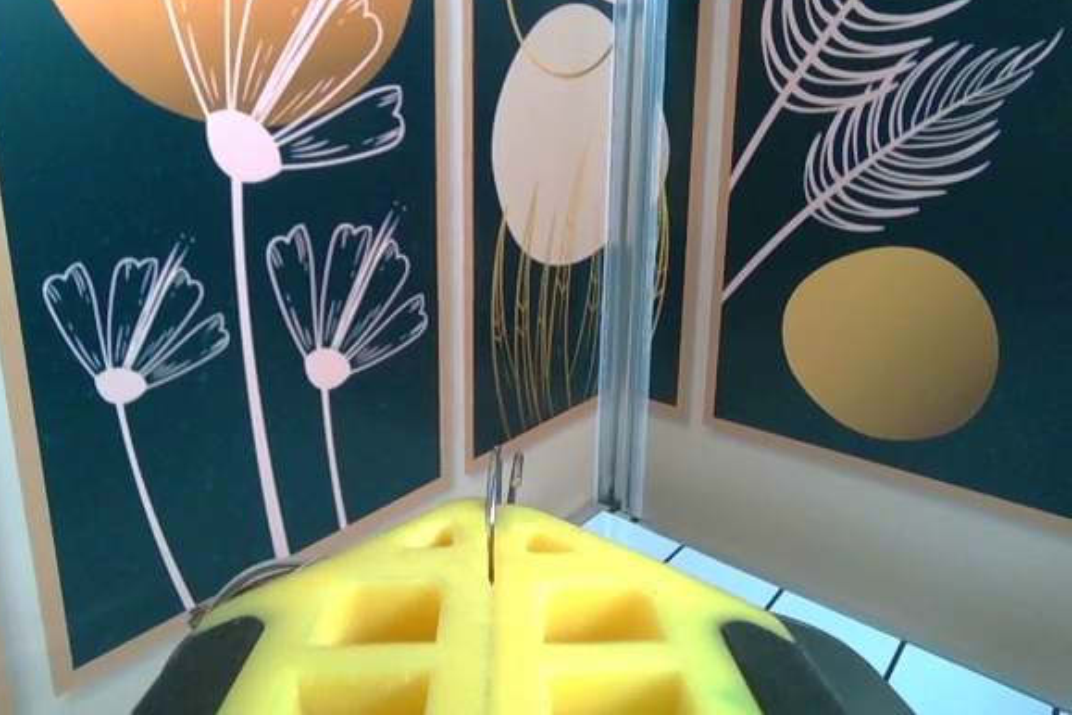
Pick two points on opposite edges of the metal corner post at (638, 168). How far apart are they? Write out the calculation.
Real span: about 5.0 cm
Edges: (610, 167), (658, 169)
Apparent span = sqrt((658 - 610)^2 + (169 - 167)^2) = 48 px
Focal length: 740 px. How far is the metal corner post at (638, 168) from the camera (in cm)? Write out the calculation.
Distance from the camera = focal length * real span / apparent span = 740 * 5.0 / 48 = 77.1 cm
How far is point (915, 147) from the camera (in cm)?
61.4
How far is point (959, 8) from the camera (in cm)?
57.6
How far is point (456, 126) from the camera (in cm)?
59.6
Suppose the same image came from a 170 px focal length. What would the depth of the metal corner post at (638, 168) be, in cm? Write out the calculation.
Distance from the camera = focal length * real span / apparent span = 170 * 5.0 / 48 = 17.7 cm
